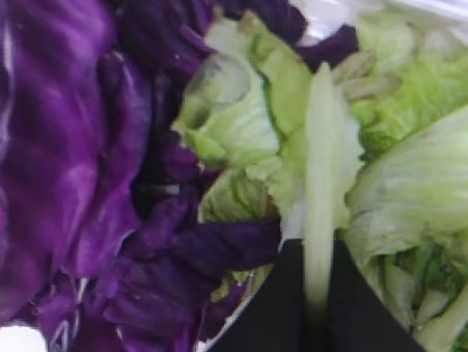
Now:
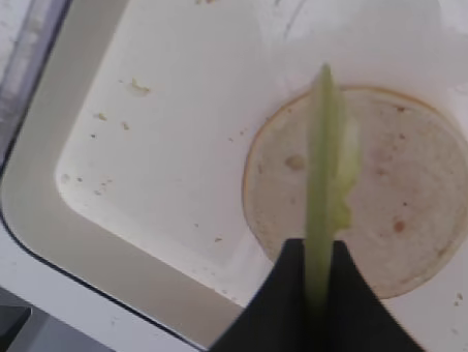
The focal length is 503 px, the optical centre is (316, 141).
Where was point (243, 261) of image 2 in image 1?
out of view
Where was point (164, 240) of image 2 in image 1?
out of view
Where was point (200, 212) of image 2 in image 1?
out of view
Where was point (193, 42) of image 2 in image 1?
out of view
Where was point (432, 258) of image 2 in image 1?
out of view
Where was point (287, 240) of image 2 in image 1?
on the gripper
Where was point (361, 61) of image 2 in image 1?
out of view
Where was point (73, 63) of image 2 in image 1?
out of view
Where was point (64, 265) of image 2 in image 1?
out of view
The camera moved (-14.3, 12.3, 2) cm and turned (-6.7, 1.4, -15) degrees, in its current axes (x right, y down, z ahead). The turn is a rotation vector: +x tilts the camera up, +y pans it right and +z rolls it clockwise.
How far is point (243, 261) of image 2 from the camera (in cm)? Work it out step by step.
Same point in image 1: out of view, so can't triangulate
Depth by eye ≈ 23.1 cm
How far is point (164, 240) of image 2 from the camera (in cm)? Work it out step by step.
Same point in image 1: out of view, so can't triangulate
Depth by eye ≈ 23.3 cm
